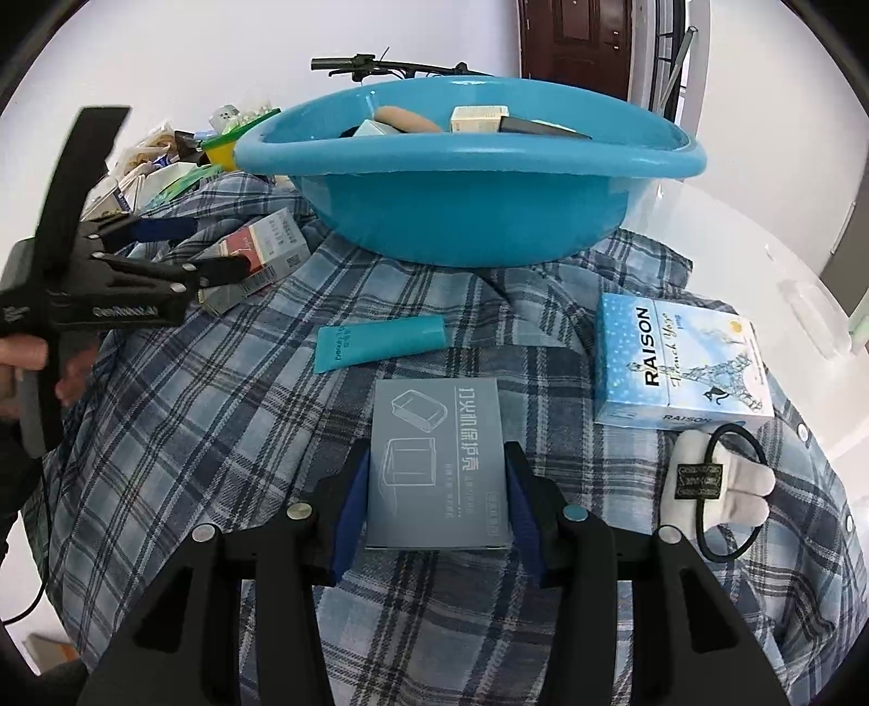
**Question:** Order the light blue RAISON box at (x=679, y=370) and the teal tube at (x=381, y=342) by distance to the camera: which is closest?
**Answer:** The light blue RAISON box.

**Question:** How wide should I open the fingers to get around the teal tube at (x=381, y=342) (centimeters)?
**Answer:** ~2.1 cm.

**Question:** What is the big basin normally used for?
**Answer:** Washing or holding things

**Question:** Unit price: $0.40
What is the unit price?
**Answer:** The unit price is $0.40.

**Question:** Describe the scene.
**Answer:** A gripper holds a grey box over plaid fabric spread on a white table. Around it are several small items and a large basin with things inside, while a hand holds another black gripper at the left. A dark door and bicycle handlebars are visible in the background.

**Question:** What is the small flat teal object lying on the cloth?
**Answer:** A squeeze tube

